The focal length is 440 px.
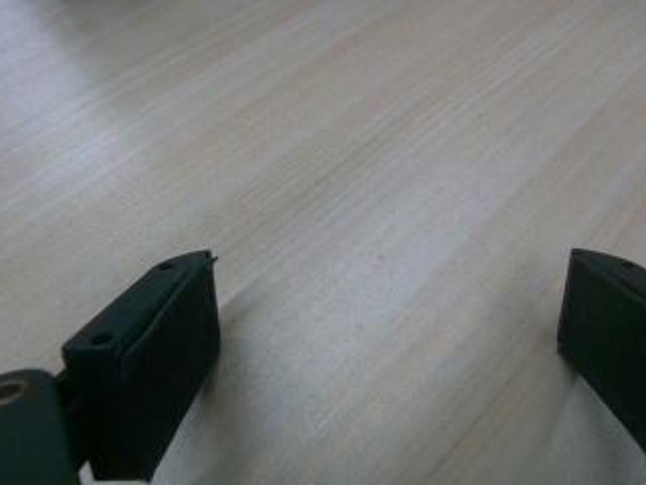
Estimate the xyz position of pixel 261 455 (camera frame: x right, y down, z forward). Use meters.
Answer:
(-0.012, 0.044, 0.090)

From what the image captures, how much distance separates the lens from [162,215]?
0.120 meters

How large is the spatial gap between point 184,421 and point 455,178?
0.091 m

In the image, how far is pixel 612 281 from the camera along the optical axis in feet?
0.233

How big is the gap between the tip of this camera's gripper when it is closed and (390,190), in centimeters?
2.3

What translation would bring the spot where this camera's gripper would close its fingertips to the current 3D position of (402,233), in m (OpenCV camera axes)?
(0.003, -0.009, 0.003)

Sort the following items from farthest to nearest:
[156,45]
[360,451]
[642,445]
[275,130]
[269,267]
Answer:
[156,45], [275,130], [269,267], [360,451], [642,445]

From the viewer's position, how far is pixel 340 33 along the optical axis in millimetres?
155

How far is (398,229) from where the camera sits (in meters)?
0.115

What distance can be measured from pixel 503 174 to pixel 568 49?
0.065m

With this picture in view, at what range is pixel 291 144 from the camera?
13.1 cm

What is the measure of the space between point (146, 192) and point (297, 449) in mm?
79

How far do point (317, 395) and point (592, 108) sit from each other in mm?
122

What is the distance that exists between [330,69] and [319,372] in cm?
10.0

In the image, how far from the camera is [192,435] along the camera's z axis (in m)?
0.093

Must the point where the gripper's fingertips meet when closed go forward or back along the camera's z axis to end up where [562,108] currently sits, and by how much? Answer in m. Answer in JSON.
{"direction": "forward", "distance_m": 0.022}

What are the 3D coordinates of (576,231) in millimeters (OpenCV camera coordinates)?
(68, -3, 112)

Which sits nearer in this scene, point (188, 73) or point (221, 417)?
point (221, 417)

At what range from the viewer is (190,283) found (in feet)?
0.254

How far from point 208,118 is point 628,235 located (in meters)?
0.125

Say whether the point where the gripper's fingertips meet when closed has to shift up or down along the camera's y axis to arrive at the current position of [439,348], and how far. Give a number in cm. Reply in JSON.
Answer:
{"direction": "down", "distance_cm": 1.8}

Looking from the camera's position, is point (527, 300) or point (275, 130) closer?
point (527, 300)

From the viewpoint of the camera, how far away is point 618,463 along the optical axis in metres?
0.084

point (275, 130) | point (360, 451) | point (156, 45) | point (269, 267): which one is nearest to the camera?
point (360, 451)

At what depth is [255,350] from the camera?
10.1 centimetres

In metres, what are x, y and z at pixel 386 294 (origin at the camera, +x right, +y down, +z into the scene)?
(0.016, 0.013, 0.106)

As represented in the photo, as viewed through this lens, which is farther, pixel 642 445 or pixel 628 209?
pixel 628 209
